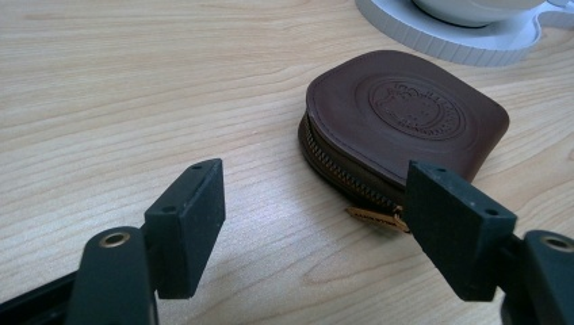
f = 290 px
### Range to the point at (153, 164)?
14.0 cm.

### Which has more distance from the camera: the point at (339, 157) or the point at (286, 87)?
The point at (286, 87).

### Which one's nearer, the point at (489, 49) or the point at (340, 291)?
The point at (340, 291).

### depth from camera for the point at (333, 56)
21.8 cm.

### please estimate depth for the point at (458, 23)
24.3 cm.

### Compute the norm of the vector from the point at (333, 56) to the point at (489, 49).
12.5 cm.

